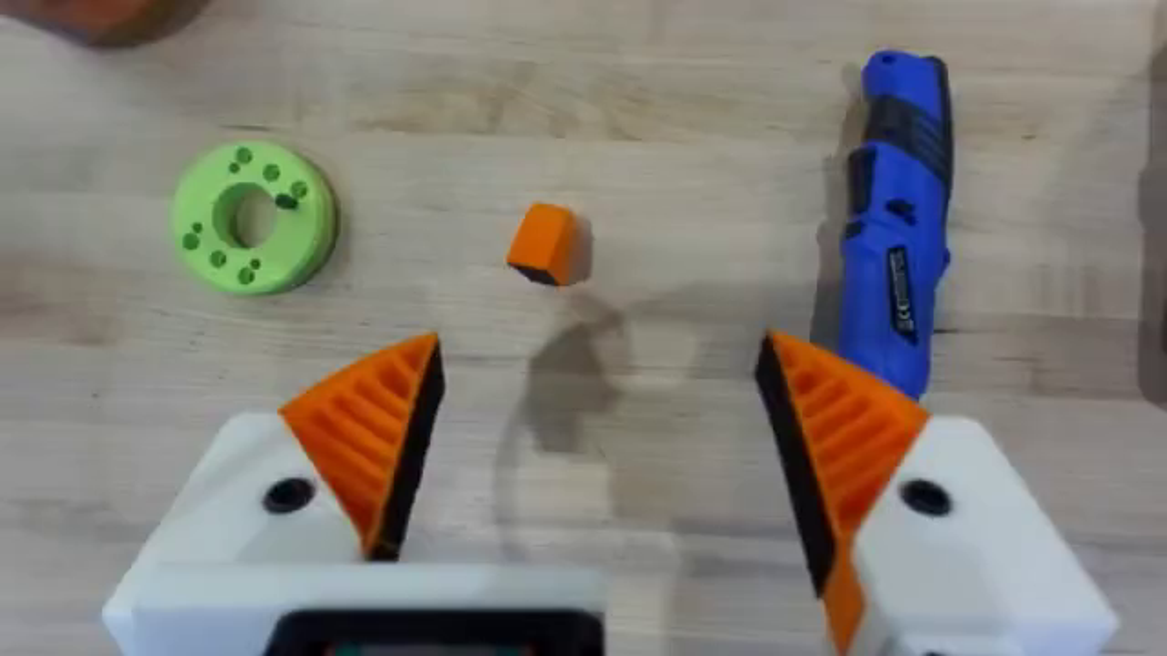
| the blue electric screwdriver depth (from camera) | 35.0 cm. |
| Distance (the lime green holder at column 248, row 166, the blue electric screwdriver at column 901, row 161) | 35.9 cm. |
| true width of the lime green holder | 9.2 cm. |
